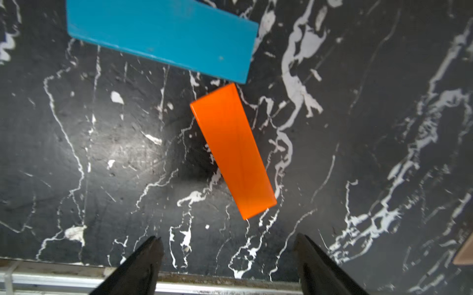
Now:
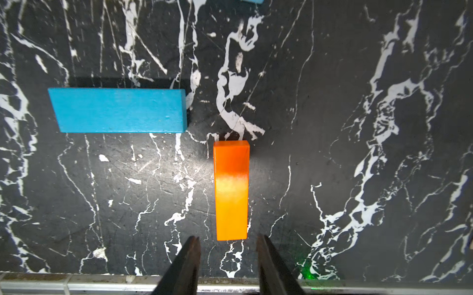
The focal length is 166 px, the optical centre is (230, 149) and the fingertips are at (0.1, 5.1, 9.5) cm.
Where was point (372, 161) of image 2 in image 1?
[406, 166]
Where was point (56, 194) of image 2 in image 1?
[27, 137]
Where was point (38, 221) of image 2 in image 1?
out of view
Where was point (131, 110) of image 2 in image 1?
[187, 31]
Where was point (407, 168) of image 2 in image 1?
[431, 178]
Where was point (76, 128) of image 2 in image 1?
[97, 35]
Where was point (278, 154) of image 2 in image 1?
[327, 139]
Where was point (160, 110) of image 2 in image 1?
[224, 42]
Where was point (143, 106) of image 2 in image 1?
[204, 31]
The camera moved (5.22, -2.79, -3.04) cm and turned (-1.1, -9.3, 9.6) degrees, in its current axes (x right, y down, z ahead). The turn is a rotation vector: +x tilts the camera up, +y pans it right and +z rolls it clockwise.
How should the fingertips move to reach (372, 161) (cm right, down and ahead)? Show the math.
In image 1: (406, 166)
Lens distortion: small
Without the rotation = (406, 166) rotated by (1.1, 9.3, -9.6) degrees = (476, 127)
Parallax in x = 476 - 372 = 104 px
Pixels from centre = 476 - 230 = 246 px
Depth = (focal length * move right - pixels from centre * move ahead) / parallax = (166 * 5.22 - 246 * (-3.04)) / 104 = (866.52 - (-747.84)) / 104 = 1614.36 / 104 = 15.5 cm
Right of the camera = (x - centre x) * depth / focal length = (372 - 230) * 15.5 / 166 = 13.3 cm
Down from the camera = (y - centre y) * depth / focal length = (161 - 149) * 15.5 / 166 = 1.1 cm
Offset = (right, down, depth) - fingertips = (13.3, 1.1, 15.5) - (0.1, 5.1, 9.5) = (13.2, -4.0, 6.0) cm
Between the fingers? no
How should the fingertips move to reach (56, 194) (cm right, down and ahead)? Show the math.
In image 1: (27, 137)
Lens distortion: small, but non-square pixels can throw off triangulation
Estimated depth ~ 14.9 cm
Right of the camera ~ -15.7 cm
Down from the camera ~ 3.8 cm
Offset = (right, down, depth) - fingertips = (-15.7, 3.8, 14.9) - (0.1, 5.1, 9.5) = (-15.8, -1.3, 5.4) cm
Between the fingers? no
